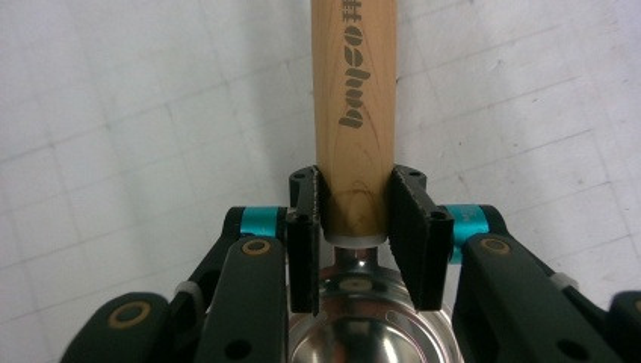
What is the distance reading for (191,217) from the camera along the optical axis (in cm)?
12.0

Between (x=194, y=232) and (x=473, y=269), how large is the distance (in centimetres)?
9.4

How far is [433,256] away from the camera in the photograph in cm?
6.8

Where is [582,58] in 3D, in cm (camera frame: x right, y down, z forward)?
(9.2, -4.3, 11.3)

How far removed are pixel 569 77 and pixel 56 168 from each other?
0.189 metres

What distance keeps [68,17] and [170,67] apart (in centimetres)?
4.5

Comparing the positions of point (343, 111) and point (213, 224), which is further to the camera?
point (213, 224)

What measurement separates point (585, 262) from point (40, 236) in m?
0.197

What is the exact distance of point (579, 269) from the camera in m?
0.112

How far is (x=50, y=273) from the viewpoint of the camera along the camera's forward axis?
0.122 m

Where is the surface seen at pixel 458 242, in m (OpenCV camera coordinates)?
(0.031, 0.013, 0.072)

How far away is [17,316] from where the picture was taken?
123mm

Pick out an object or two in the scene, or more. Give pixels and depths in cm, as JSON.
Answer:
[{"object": "shiny metal bowl", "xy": [363, 333], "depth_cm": 8.3}, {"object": "light wooden handle", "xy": [353, 97], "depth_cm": 8.0}]

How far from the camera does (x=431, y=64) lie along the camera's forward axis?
0.116 metres

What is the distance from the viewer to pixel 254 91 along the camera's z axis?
0.392 ft

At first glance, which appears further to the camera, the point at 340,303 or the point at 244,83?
the point at 244,83

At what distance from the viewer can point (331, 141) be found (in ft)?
0.270
